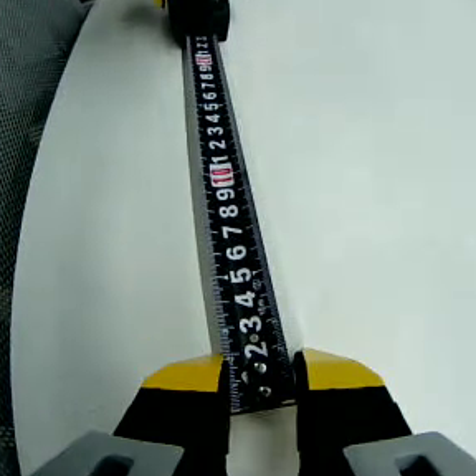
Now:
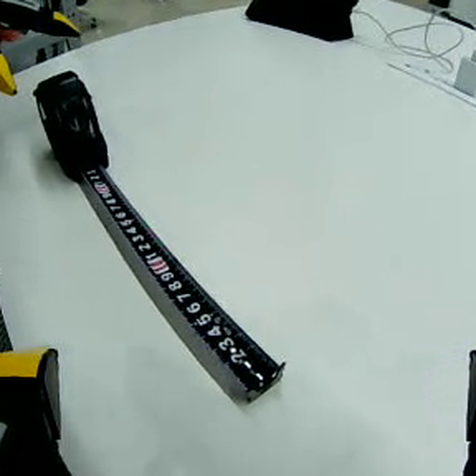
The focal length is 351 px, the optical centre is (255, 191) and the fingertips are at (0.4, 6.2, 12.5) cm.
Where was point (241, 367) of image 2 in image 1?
[249, 367]
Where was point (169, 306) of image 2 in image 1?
[205, 238]
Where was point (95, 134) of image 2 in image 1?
out of view
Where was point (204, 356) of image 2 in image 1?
[216, 323]
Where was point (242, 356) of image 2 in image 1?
[261, 352]
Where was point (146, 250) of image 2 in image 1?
[217, 149]
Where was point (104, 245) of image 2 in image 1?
[177, 129]
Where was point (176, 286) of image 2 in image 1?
[229, 212]
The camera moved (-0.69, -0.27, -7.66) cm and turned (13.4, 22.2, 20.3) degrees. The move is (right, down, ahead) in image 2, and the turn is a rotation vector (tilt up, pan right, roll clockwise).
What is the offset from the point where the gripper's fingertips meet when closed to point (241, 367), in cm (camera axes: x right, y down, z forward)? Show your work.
Match in image 1: (249, 367)
Lens distortion: large, but it has little effect on this depth
Corrected for the turn = (249, 367) rotated by (-13.4, -22.2, -20.3) degrees = (190, 514)
Shift in y = 514 - 367 = 147 px
Pixels from centre = 514 - 191 = 323 px
Depth = (focal length * move down - pixels from centre * move ahead) / shift = (351 * (-0.27) - 323 * (-7.66)) / 147 = (-94.77 - (-2474.18)) / 147 = 2379.41 / 147 = 16.2 cm
Right of the camera ≈ -0.7 cm
Down from the camera ≈ 8.9 cm
Offset = (right, down, depth) - fingertips = (-0.7, 8.9, 16.2) - (0.4, 6.2, 12.5) = (-1.1, 2.7, 3.7) cm
Is that point where the fingertips would close? no
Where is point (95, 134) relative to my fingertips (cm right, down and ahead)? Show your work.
Match in image 1: out of view, so can't triangulate
Depth ≈ 28.6 cm
Right of the camera ≈ -14.2 cm
Down from the camera ≈ -5.0 cm
Offset = (right, down, depth) - fingertips = (-14.2, -5.0, 28.6) - (0.4, 6.2, 12.5) = (-14.6, -11.2, 16.1) cm
Is that point where the fingertips would close? no
